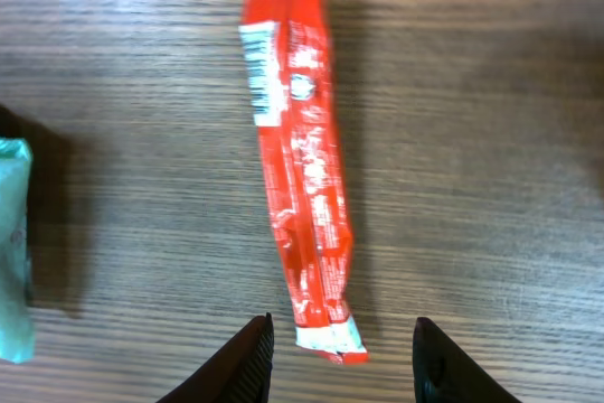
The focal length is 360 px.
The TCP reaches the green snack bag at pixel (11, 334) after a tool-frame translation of 15 cm to the left, 5 cm down and 5 cm forward.
